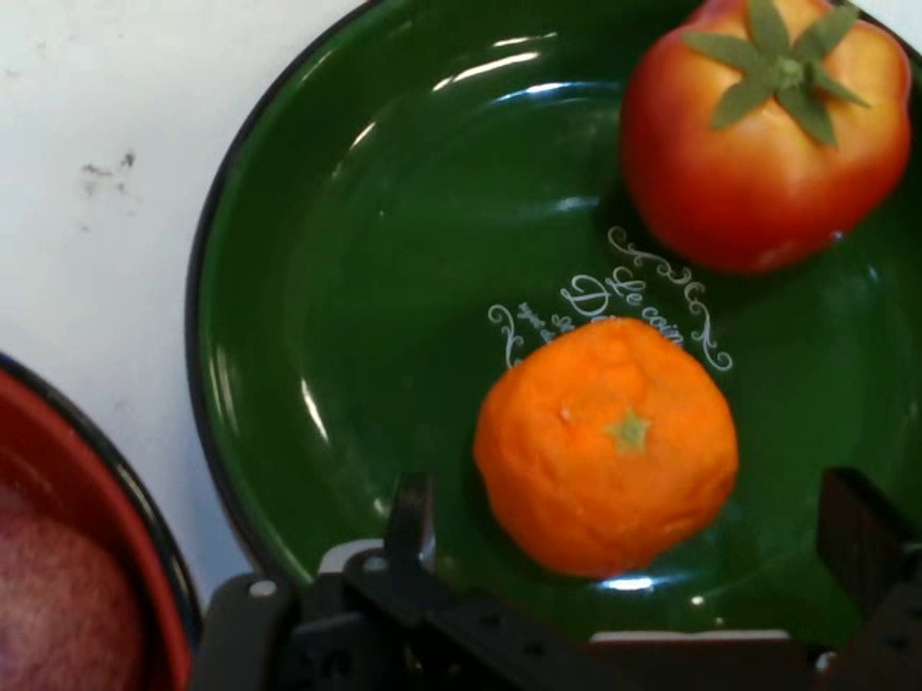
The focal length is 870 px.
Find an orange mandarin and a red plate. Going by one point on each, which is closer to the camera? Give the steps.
Orange mandarin: at (605, 438), depth ≈ 19.4 cm
Red plate: at (71, 477), depth ≈ 21.7 cm
Compare the depths: 19.4 < 21.7
Closer: orange mandarin
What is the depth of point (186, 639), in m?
0.198
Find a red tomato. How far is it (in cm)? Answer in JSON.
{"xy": [762, 138], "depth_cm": 20.8}
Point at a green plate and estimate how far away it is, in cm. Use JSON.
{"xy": [360, 287], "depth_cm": 25.8}
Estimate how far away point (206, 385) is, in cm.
22.2
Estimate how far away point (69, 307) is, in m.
0.261
